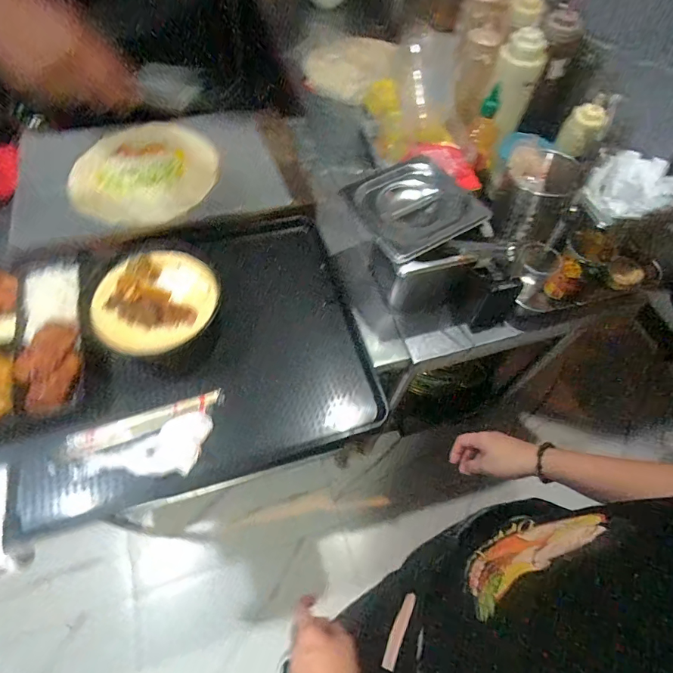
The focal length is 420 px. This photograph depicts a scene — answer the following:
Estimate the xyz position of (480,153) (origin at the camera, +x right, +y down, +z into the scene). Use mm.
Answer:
(254, -324, 750)

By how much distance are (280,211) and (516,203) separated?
397mm

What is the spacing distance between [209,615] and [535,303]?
3.886 feet

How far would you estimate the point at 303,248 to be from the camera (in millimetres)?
750

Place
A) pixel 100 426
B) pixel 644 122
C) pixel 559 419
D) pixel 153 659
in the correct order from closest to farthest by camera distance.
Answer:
1. pixel 100 426
2. pixel 644 122
3. pixel 153 659
4. pixel 559 419

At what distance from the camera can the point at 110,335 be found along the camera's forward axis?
586 millimetres

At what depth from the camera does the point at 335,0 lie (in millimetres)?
1354

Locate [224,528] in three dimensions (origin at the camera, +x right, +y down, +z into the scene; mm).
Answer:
(-342, 586, 1291)

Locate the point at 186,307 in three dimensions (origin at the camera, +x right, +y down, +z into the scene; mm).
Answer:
(-217, -42, 613)

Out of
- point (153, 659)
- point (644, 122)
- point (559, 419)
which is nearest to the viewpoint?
point (644, 122)

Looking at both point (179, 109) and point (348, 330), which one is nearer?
point (348, 330)

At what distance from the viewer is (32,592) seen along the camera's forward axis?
1.17 m

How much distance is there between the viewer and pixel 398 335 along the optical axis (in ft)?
2.32

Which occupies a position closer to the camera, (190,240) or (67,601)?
(190,240)

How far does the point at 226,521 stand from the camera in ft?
4.26

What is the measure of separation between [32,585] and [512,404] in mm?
1577

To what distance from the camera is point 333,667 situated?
44.5 cm

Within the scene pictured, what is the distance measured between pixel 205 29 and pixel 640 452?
176.9cm

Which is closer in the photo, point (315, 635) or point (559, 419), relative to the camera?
point (315, 635)

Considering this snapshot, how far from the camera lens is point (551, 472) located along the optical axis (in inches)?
20.54

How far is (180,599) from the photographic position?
47.15 inches

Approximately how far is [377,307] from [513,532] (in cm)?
42.3

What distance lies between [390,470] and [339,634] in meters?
0.90
